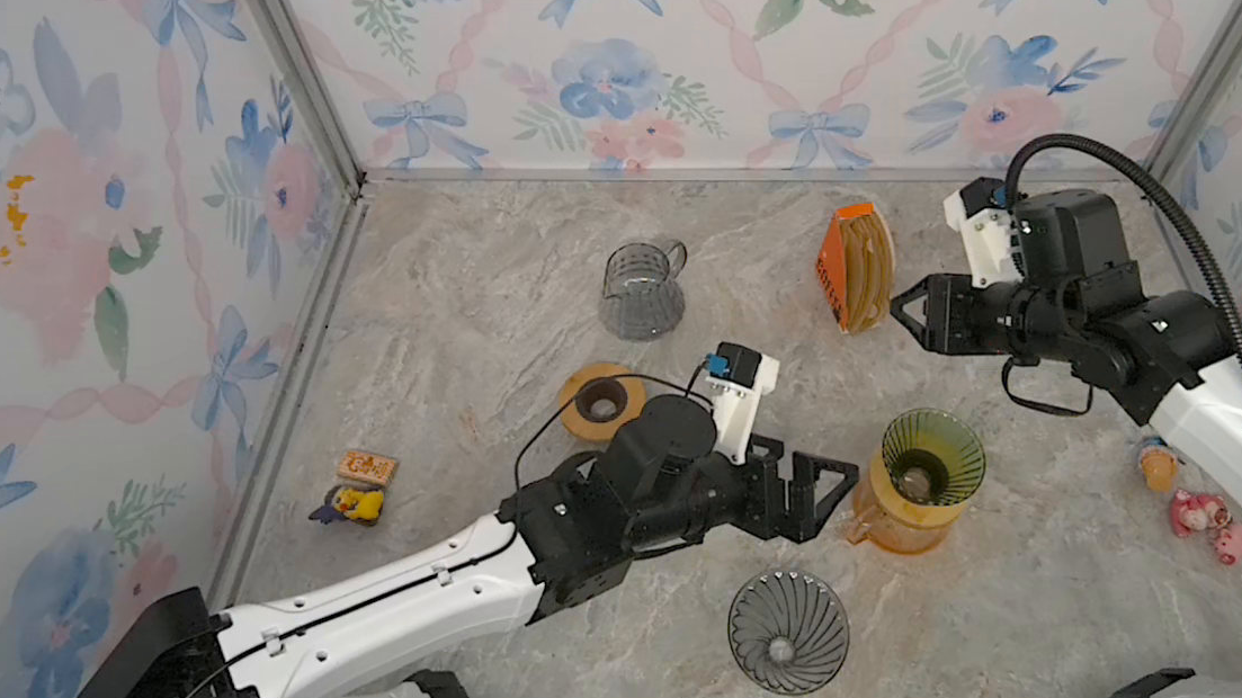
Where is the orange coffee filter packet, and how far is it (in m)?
(857, 264), 1.051 m
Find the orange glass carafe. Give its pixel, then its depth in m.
(882, 516), 0.840 m
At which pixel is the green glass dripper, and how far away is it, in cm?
(931, 457), 84.9 cm
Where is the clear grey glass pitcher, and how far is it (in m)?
(643, 295), 1.007 m
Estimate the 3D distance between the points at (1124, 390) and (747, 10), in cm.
71.0
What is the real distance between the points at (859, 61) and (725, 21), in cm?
19.5
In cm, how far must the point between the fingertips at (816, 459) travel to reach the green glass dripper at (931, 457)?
17.0
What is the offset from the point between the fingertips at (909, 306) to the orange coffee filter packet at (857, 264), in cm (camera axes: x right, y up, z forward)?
-0.1, 4.0, 26.1
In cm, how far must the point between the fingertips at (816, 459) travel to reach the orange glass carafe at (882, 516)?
14.8
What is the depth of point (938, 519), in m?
0.815
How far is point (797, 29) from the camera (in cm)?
110.1
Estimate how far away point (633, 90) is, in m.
1.178
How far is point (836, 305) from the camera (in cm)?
107.6
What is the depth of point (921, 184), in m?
1.254
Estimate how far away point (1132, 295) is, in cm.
59.1
